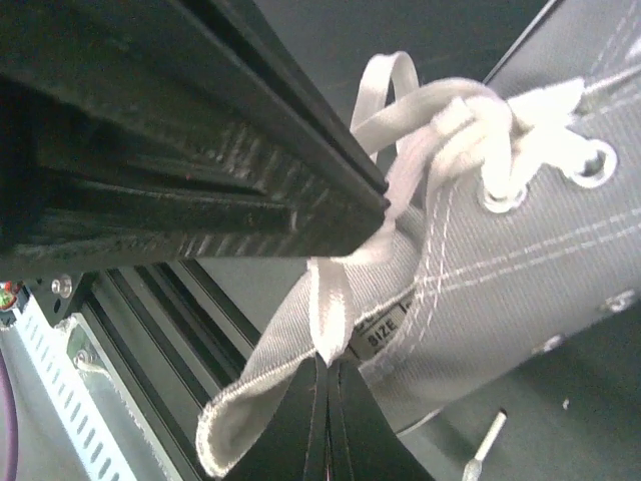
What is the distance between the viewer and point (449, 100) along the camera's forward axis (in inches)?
3.83

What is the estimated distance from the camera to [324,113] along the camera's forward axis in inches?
2.55

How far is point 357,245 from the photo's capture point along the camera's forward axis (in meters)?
0.079

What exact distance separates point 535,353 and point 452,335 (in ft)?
0.070

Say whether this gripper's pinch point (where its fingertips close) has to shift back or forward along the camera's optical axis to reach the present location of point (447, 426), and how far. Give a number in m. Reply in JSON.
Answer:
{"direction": "forward", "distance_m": 0.048}

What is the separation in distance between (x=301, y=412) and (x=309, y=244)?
3.1 centimetres

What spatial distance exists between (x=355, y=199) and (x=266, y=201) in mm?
17

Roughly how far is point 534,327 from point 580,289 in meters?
0.012

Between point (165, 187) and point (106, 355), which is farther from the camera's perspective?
point (106, 355)

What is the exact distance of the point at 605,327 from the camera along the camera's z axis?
0.121m

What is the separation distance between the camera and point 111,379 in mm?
242

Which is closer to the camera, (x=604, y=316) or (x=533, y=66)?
(x=604, y=316)

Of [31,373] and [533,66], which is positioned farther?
[31,373]

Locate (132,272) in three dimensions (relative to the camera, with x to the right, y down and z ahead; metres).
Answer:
(-0.114, 0.019, 0.242)

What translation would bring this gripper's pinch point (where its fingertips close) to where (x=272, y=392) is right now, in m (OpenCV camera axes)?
(-0.014, 0.006, 0.006)

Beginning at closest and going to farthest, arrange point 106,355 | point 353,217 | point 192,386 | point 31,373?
point 353,217
point 192,386
point 106,355
point 31,373

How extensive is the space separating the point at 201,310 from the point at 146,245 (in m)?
0.151

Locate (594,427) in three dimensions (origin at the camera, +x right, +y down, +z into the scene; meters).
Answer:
(0.087, 0.058, 0.121)

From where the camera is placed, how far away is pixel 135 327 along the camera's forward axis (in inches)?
9.32

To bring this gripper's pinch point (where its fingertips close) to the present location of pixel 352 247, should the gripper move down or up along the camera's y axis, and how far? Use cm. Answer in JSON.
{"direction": "up", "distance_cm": 3.2}

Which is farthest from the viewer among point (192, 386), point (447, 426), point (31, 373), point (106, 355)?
point (31, 373)

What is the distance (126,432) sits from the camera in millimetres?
233

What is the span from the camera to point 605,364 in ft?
0.395

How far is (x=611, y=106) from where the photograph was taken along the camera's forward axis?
73 mm

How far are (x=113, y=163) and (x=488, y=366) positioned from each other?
92mm

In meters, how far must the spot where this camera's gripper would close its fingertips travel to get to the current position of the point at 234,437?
0.032

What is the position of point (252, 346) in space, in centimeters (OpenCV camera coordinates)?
(-3.2, 5.2, 19.5)
